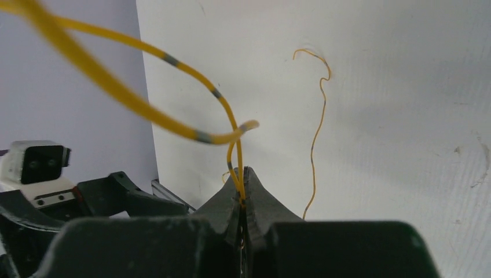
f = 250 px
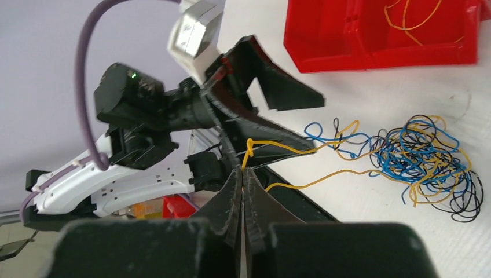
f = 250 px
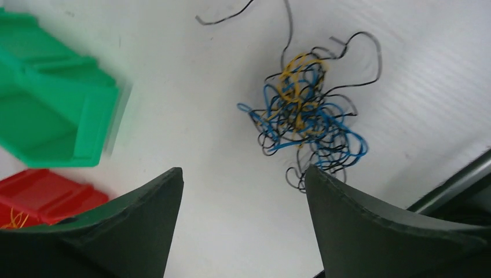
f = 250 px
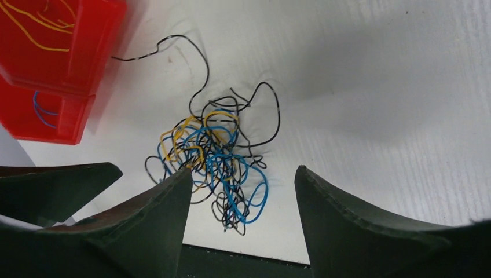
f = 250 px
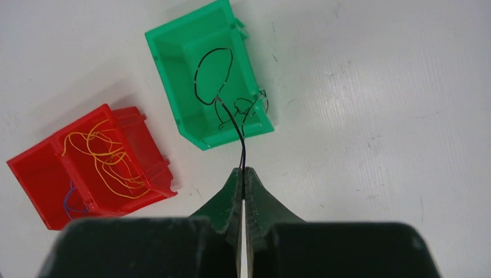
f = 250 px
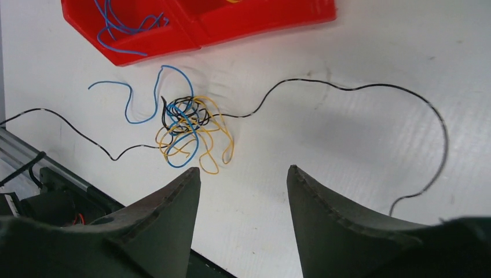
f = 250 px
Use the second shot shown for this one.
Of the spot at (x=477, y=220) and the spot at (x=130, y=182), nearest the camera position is the spot at (x=477, y=220).
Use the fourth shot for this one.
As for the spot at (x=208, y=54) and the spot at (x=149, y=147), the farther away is the spot at (x=149, y=147).
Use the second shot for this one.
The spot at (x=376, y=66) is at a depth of 33.3 cm.
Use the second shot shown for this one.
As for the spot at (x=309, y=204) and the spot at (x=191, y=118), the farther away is the spot at (x=309, y=204).
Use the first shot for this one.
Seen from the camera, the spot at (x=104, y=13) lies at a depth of 57.7 cm.
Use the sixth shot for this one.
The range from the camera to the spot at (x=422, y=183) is 18.5 cm.
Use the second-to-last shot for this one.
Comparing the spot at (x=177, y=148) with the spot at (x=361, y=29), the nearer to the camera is the spot at (x=361, y=29).
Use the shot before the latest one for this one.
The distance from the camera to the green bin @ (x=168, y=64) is 34.3 cm.
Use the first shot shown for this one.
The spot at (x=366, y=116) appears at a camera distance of 24.0 cm.
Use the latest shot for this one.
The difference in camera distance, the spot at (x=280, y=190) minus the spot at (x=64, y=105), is -16.4 cm.
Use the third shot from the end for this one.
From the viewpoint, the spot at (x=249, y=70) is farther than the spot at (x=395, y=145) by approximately 2.9 cm.
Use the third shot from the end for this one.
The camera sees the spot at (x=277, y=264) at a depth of 27.9 cm.
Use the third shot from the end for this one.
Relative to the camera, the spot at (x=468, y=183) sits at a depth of 14.8 cm.
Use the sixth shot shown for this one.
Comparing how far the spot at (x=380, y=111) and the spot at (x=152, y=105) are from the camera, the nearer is the spot at (x=380, y=111).
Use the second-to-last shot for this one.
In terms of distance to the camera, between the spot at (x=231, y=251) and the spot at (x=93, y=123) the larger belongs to the spot at (x=93, y=123).
